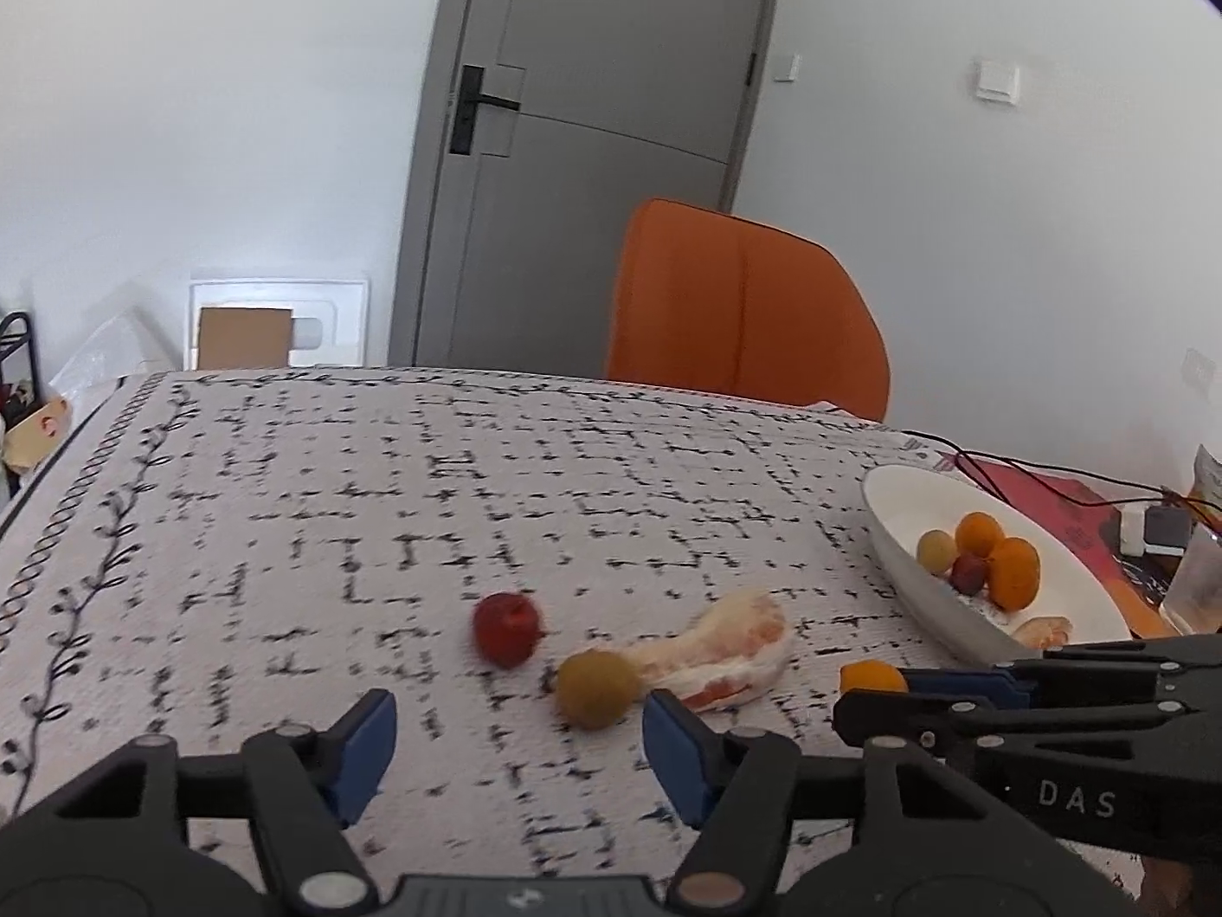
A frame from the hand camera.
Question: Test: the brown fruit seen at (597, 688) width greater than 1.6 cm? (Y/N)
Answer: Y

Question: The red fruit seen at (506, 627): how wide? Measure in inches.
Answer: ~1.0 in

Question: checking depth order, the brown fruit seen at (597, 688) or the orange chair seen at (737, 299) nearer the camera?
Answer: the brown fruit

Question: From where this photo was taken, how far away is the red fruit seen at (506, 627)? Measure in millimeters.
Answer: ~210 mm

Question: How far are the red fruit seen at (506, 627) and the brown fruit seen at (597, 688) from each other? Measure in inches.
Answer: ~1.4 in

